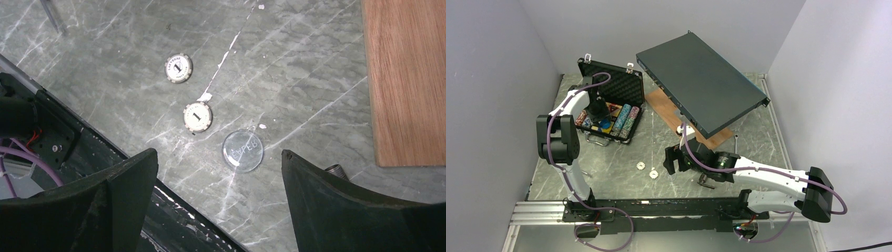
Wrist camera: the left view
sideways offset of the wooden board seen at (405, 78) from fingertips (centimeters; positive means right):
+17.6
the wooden board seen at (405, 78) forward offset from the gripper tips along the gripper's pointing direction (centimeters):
9.2
